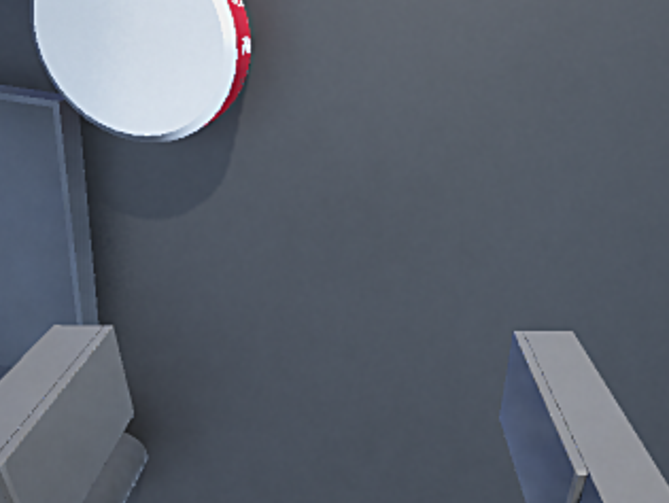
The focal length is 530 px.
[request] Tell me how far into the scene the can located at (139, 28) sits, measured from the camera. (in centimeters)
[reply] 22.4 cm
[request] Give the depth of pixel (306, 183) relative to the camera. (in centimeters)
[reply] 28.0 cm
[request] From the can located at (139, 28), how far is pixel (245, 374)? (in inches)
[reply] 7.9 in
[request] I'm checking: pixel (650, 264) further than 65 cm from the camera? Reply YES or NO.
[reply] NO
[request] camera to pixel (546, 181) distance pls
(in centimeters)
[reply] 26.8 cm
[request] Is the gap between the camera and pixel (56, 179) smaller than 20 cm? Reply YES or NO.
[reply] NO
